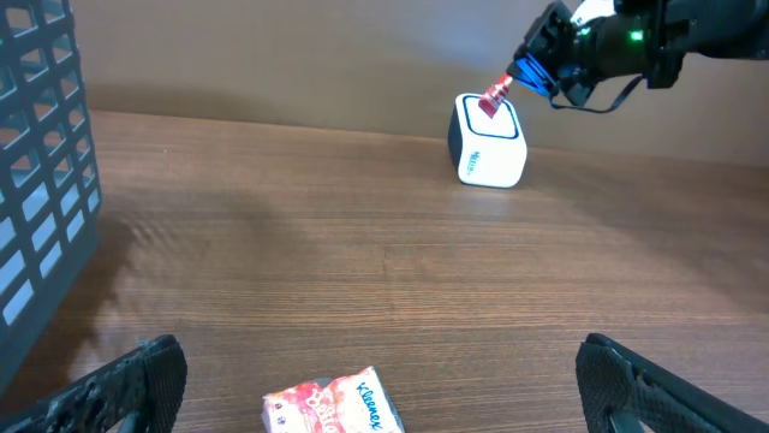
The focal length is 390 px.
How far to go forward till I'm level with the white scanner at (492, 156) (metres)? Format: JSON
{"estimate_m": 0.42}
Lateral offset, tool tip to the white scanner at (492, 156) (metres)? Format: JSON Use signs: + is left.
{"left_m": -0.14}
